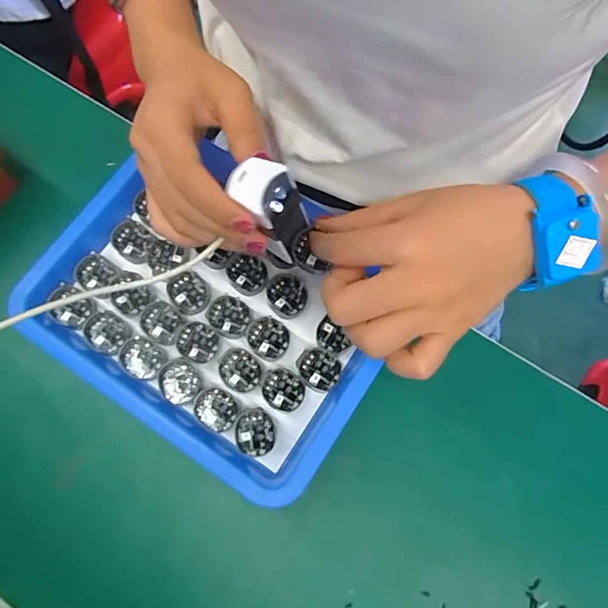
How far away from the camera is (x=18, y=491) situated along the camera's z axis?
0.931ft

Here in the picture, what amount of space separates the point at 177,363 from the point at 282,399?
0.232 feet

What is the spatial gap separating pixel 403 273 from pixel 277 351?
0.111 meters

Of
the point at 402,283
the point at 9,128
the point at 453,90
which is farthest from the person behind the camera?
the point at 9,128

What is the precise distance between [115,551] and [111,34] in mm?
689

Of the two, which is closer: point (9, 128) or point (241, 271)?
point (241, 271)

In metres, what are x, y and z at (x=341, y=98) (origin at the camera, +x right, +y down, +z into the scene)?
(0.019, -0.103, 0.242)

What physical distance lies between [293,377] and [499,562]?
16.5 cm

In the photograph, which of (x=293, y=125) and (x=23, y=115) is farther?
(x=23, y=115)

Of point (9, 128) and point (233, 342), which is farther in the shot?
point (9, 128)

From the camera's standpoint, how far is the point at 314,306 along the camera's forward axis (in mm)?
326

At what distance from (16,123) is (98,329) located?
10.54 inches

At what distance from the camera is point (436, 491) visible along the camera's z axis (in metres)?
0.294

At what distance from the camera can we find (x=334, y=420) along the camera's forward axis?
0.932ft

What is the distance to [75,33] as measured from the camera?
25.11 inches

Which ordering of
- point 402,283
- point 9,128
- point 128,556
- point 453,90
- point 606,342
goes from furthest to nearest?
point 606,342 → point 9,128 → point 128,556 → point 402,283 → point 453,90

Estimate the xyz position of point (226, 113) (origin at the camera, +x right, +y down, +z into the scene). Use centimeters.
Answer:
(-4.1, -10.0, 25.3)

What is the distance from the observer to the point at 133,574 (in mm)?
275

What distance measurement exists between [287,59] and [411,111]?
6.4 centimetres

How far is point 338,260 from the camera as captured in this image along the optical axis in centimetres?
25.6

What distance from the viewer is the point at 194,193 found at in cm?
22.9

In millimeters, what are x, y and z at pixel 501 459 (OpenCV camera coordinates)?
(125, 98, 303)

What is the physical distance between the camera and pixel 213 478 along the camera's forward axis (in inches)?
11.38
